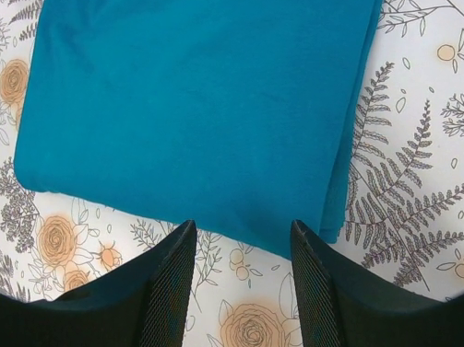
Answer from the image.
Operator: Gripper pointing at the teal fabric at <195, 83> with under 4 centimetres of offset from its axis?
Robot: yes
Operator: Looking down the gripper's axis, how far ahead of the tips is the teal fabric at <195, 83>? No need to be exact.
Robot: 10 centimetres
